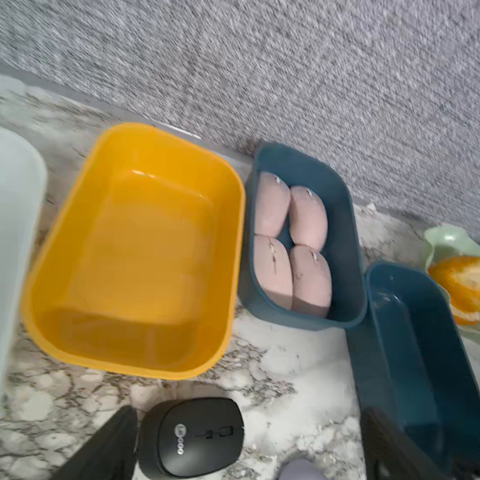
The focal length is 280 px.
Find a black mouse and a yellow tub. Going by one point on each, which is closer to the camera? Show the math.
Black mouse: at (190, 432), depth ≈ 23.7 cm
Yellow tub: at (131, 284), depth ≈ 29.3 cm
Comparison: 23.7 < 29.3
Answer: black mouse
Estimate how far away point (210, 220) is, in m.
0.363
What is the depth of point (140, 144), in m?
0.316
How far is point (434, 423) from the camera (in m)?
0.382
